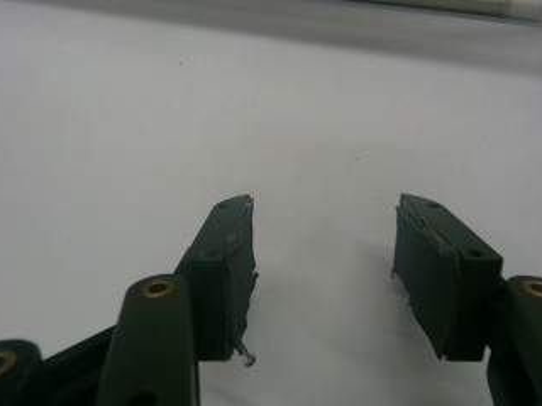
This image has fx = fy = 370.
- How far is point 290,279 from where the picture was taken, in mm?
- Maybe 117 mm.
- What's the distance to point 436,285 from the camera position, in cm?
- I'd estimate 7.2 cm.
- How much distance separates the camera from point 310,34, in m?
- Around 0.192 m.
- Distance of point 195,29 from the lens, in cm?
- 21.3 cm from the camera.
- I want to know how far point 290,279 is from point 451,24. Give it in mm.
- I get 156 mm.
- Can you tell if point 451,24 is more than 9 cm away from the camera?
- yes
